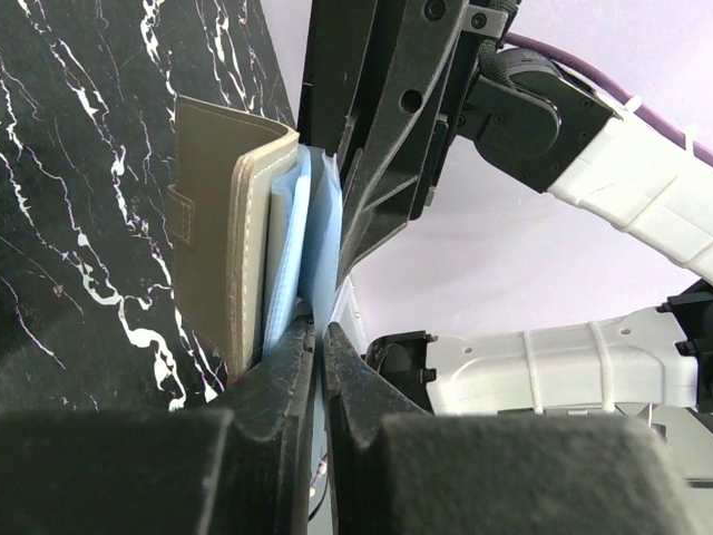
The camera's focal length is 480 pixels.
**Question:** Could you estimate how far the spot at pixel (137, 231) is from the camera? Roughly is fine. Don't use digits.
**Answer:** Twenty-nine centimetres

**Question:** Could you estimate how far the spot at pixel (487, 313) is from the camera? Roughly is fine. Don't use digits.
**Answer:** Seventy-three centimetres

**Question:** Could you estimate how far the spot at pixel (479, 310) is from the camera? Roughly is fine. Don't use digits.
**Answer:** Seventy-three centimetres

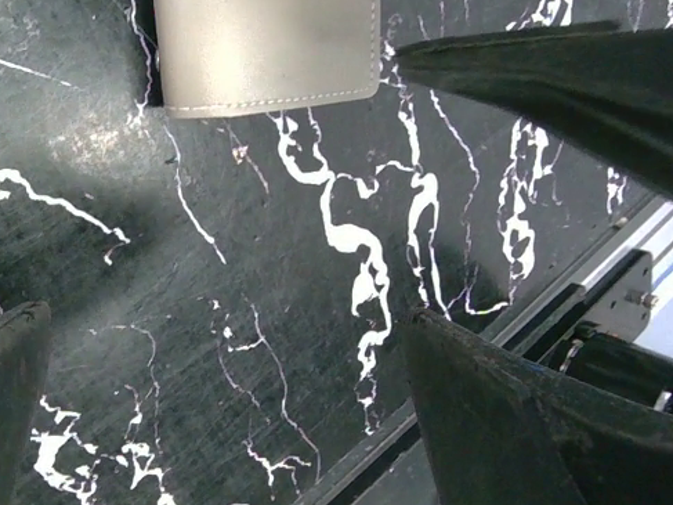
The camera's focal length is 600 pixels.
**Question:** Could you estimate how far the spot at pixel (361, 114) is from the camera? Roughly is fine. Don't use digits.
**Answer:** Twenty-three centimetres

**Question:** Could you estimate how far the spot at pixel (308, 342) is from the camera? Roughly is fine. Don't use digits.
**Answer:** Twenty-five centimetres

**Question:** Could you estimate how far the spot at pixel (556, 473) is from the camera? Roughly is fine. Don't use digits.
**Answer:** Nine centimetres

